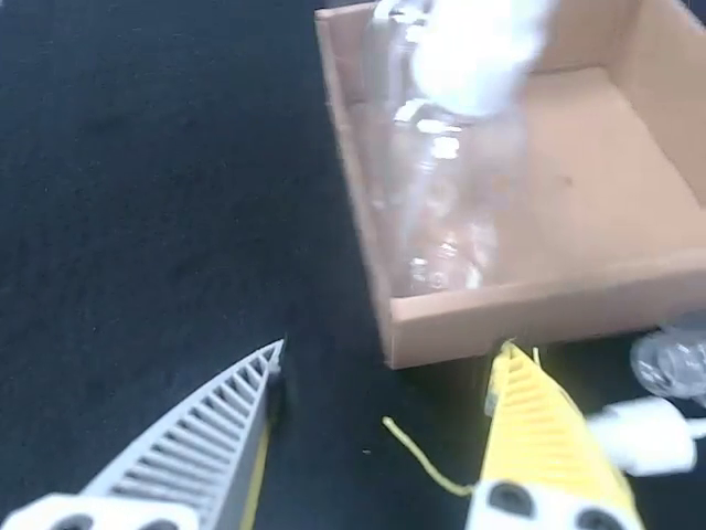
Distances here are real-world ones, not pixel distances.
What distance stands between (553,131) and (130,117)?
0.238 meters

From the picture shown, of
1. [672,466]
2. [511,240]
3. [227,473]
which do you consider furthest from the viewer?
[511,240]

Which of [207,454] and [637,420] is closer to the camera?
[207,454]

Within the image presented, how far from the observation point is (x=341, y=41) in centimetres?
25.1

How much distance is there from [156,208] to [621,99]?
25.7cm

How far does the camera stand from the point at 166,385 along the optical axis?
0.203 metres

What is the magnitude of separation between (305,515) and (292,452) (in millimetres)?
22

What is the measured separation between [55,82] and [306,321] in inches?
9.58

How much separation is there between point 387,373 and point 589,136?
17.1 cm

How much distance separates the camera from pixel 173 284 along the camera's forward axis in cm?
22.8

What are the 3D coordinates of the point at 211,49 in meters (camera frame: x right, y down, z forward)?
(-0.089, -0.137, 0.319)

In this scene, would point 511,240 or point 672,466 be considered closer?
point 672,466

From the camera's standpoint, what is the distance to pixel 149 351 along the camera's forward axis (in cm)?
21.1

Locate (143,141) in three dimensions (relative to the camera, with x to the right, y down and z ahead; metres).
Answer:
(-0.116, -0.068, 0.279)

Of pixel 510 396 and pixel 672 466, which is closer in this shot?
pixel 510 396

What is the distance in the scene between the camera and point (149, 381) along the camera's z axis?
205 millimetres

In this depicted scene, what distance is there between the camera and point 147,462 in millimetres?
86

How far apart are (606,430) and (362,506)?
3.42 inches

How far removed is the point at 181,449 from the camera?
0.090 m

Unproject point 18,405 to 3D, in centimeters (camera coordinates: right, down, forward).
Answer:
(-13.6, 5.8, 20.4)

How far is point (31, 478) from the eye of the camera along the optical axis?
0.617 ft

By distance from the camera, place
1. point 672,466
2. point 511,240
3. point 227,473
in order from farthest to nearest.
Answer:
1. point 511,240
2. point 672,466
3. point 227,473

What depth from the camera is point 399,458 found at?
181mm
